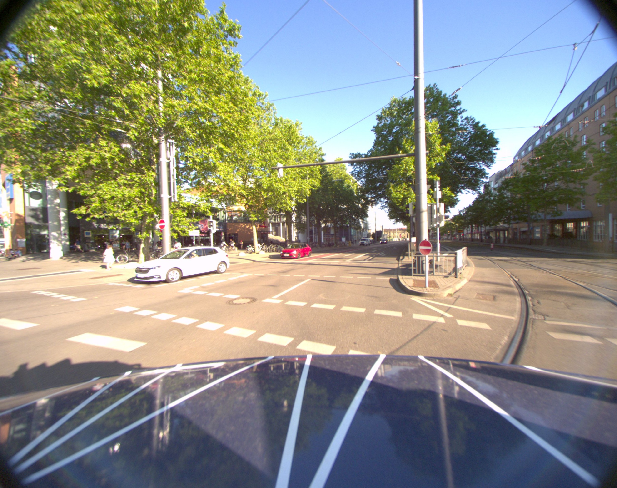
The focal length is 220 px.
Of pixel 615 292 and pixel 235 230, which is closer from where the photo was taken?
pixel 615 292

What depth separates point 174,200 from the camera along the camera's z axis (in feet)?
41.8

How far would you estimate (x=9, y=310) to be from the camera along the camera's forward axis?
233 inches

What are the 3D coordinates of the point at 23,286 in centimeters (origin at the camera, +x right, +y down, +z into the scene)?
(-1248, 176, 945)

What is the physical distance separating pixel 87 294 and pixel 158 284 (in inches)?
86.9

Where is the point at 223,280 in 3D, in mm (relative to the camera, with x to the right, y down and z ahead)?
(-3900, 1552, 9776)

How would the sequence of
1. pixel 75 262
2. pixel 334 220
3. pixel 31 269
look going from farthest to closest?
1. pixel 334 220
2. pixel 75 262
3. pixel 31 269

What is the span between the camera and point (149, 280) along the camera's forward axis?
8388mm

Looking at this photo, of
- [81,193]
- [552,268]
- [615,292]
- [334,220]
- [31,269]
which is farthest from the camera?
[334,220]

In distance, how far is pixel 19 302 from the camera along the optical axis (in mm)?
6874

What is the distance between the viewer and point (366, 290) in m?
7.42

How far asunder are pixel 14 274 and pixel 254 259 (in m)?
14.6

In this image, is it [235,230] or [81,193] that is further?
[235,230]

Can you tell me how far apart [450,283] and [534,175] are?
86.4 ft

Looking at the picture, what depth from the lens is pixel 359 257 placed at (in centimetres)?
2066

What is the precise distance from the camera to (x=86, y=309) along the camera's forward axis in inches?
230

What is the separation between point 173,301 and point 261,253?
65.2 feet

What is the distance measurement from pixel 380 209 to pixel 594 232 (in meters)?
34.2

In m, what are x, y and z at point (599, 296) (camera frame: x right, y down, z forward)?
(8.57, 1.46, 6.41)

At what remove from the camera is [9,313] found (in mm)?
5596

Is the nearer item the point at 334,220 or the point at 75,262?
the point at 75,262

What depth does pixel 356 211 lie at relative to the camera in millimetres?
45501

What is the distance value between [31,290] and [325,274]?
1230 centimetres
